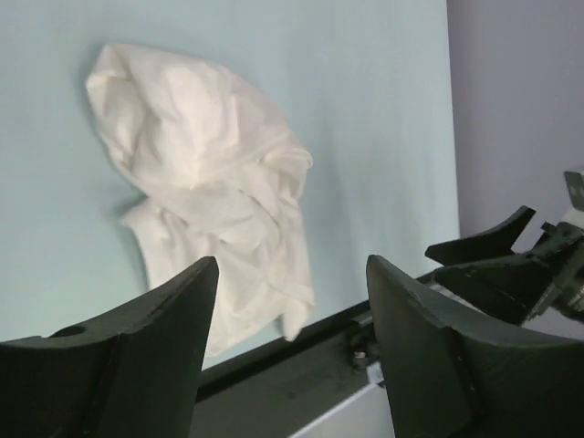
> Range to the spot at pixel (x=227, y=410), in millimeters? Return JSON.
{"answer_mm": 465}
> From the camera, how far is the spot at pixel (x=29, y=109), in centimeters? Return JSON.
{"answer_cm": 33.7}
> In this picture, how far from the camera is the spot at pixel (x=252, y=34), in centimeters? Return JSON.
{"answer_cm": 47.1}
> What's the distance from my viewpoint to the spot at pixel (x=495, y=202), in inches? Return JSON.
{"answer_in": 30.1}
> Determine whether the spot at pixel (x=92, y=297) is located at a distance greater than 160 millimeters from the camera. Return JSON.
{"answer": true}
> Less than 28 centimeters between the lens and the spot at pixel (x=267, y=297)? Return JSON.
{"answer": false}
